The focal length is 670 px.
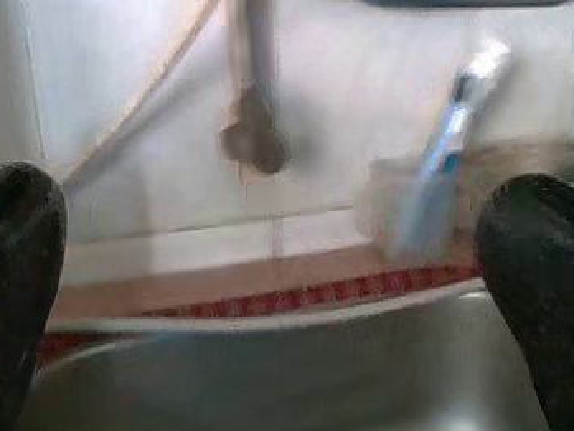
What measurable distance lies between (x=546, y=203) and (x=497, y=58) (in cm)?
45.2

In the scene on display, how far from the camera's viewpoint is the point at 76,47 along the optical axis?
48.4cm

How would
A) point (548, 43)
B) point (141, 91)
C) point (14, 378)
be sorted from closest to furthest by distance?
1. point (14, 378)
2. point (141, 91)
3. point (548, 43)

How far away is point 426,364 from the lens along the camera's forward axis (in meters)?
0.560

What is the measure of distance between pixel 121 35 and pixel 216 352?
250 mm

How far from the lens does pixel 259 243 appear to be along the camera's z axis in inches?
23.00

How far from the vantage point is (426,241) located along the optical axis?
56.4 centimetres

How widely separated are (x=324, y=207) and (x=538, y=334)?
0.503 meters

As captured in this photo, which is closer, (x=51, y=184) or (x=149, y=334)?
(x=51, y=184)

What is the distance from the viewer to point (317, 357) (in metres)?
0.529

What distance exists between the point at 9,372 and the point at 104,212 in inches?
18.37

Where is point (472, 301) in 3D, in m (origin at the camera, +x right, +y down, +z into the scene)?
(0.144, 0.066, 0.544)

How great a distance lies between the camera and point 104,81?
19.60 inches

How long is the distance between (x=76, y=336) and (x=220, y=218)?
0.155 meters

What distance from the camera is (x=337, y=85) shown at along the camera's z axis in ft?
1.843

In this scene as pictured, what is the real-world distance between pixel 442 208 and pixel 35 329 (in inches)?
19.55

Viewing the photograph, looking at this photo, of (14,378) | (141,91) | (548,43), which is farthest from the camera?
(548,43)

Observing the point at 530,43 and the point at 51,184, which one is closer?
the point at 51,184

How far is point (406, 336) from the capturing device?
0.547 metres

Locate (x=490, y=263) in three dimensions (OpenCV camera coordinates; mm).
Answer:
(30, 7, 104)

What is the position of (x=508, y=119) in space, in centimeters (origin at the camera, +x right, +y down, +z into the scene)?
(20.3, -8.9, 62.7)

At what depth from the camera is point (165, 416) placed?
50.4 cm

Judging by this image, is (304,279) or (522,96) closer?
(304,279)
